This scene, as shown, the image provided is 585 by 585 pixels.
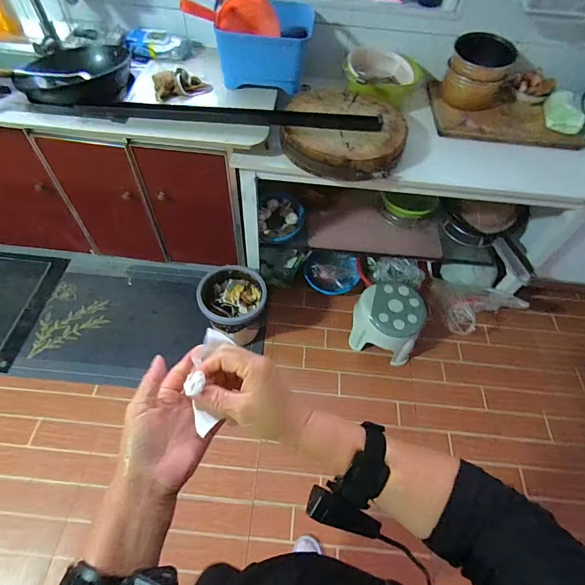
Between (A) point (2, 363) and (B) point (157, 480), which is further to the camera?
(A) point (2, 363)

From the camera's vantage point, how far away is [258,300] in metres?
1.381

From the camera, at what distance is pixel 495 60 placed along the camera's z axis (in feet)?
4.056

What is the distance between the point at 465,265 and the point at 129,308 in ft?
5.087

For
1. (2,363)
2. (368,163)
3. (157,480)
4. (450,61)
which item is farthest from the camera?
(2,363)

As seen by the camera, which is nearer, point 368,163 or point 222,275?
point 368,163

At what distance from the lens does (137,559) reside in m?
0.291

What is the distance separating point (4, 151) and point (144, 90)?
1.904 feet

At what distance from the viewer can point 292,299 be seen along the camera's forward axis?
1.631 metres

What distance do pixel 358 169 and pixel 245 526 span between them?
47.44 inches

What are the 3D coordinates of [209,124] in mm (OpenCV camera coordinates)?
(-264, -535, 1141)

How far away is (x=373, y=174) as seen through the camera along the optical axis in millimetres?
1067

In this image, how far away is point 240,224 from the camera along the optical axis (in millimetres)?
1346

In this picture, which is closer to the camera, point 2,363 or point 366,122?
point 366,122

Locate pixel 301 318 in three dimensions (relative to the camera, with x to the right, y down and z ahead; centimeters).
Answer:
(4.0, 11.7, 161.9)

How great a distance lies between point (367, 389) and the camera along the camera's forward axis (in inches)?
59.52

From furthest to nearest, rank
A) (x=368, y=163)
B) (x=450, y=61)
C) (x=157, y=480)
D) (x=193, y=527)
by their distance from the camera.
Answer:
(x=450, y=61) > (x=193, y=527) > (x=368, y=163) > (x=157, y=480)

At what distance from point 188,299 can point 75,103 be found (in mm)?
878

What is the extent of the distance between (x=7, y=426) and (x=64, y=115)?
1119mm

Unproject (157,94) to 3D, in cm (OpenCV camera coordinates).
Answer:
(-43.1, -63.3, 114.5)

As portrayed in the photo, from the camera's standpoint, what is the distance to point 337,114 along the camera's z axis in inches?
46.46

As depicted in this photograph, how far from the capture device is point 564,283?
65.69 inches

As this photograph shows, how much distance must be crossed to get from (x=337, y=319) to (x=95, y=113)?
3.855 ft
